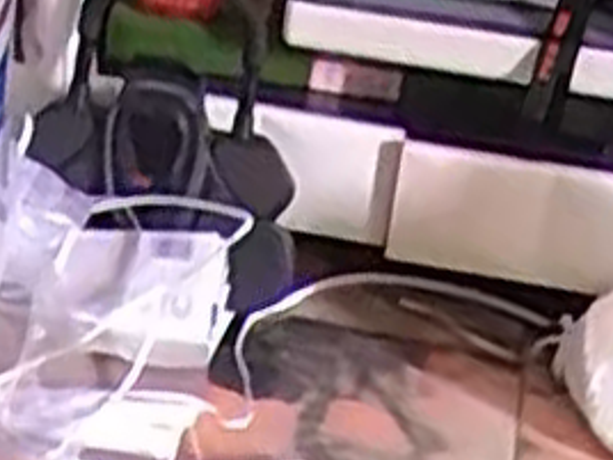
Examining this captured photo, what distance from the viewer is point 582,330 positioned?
182.4 centimetres

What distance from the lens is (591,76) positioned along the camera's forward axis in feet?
6.422

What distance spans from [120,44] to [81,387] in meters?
0.520

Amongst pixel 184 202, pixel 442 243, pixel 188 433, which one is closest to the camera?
pixel 188 433

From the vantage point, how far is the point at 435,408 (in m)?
1.750

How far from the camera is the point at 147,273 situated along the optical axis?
1720mm

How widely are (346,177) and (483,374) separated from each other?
0.329 metres

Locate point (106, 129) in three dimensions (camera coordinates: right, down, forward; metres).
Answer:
(-0.241, -0.121, 1.813)

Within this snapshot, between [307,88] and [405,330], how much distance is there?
13.02 inches

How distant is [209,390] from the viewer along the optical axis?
5.280ft

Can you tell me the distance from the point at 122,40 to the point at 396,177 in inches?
15.04

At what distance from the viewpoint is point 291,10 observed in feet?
5.956

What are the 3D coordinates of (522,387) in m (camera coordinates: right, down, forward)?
(0.250, 0.184, 1.780)

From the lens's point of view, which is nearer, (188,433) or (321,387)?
(188,433)

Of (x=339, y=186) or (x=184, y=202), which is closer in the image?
(x=184, y=202)

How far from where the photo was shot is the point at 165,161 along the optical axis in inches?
69.39

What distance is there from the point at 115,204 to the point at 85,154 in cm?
8.6

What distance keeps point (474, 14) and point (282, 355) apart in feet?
1.519

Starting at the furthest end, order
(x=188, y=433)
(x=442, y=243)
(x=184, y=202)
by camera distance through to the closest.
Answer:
1. (x=442, y=243)
2. (x=184, y=202)
3. (x=188, y=433)

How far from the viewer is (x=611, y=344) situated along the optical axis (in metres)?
1.780

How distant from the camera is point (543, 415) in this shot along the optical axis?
1744mm

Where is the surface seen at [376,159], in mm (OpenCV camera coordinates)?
(86, -88, 1915)
